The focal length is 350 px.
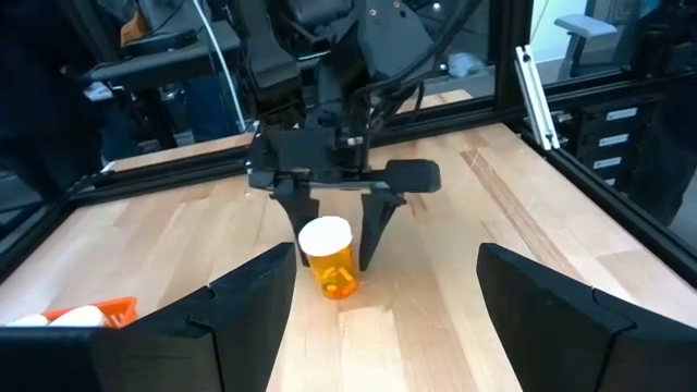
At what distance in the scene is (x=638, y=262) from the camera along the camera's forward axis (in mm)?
302

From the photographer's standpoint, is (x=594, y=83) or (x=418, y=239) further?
(x=594, y=83)

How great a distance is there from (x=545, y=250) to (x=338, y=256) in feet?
0.646

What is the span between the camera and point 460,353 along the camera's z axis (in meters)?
0.263

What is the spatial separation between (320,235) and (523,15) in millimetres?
412

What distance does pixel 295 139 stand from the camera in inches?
11.82

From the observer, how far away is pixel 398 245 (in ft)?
1.214

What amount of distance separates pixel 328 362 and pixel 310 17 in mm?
289

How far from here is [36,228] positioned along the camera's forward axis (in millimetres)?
508

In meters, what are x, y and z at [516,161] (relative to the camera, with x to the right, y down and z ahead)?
(0.217, -0.050, 0.462)

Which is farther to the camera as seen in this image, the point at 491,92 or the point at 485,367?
the point at 491,92

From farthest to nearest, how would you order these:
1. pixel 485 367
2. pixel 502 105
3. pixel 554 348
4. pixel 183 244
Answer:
pixel 502 105 → pixel 183 244 → pixel 485 367 → pixel 554 348

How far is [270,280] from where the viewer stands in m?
0.079

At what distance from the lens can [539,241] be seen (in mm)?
341

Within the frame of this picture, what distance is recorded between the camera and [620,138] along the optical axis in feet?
1.861

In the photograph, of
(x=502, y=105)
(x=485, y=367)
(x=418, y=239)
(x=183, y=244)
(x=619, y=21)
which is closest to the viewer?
(x=485, y=367)

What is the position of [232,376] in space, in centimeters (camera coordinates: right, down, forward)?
(-2.2, 3.2, 6.3)

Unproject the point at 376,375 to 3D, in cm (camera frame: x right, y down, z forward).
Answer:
(1.8, 13.1, 26.1)

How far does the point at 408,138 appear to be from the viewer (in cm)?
55.6

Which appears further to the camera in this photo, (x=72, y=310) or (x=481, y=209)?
(x=481, y=209)

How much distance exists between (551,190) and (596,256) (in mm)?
107

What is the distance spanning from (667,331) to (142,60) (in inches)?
39.93

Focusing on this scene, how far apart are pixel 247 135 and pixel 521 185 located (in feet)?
1.595
